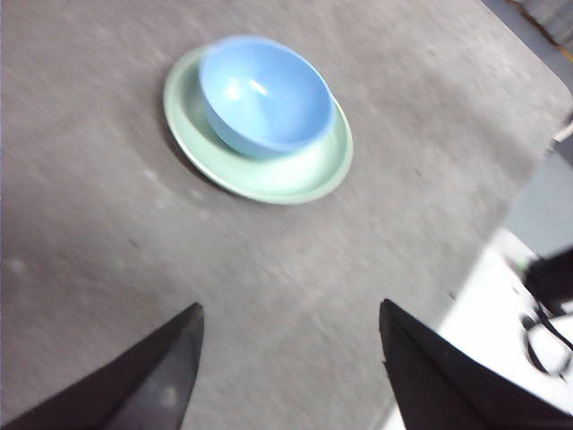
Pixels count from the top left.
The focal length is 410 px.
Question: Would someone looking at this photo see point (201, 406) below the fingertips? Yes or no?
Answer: Yes.

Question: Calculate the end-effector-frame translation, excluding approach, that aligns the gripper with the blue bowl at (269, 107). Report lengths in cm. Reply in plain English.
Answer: It needs 2.7cm to the left and 2.6cm up.

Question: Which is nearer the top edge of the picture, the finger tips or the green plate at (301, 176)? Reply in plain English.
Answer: The green plate at (301, 176) is closer to the top edge than the finger tips.

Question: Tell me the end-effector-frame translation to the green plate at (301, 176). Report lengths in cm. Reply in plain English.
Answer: Move 0.8cm to the right, 4.1cm down and 31.3cm forward.

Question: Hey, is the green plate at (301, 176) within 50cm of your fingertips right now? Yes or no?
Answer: Yes.

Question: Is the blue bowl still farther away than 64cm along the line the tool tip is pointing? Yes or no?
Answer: No.

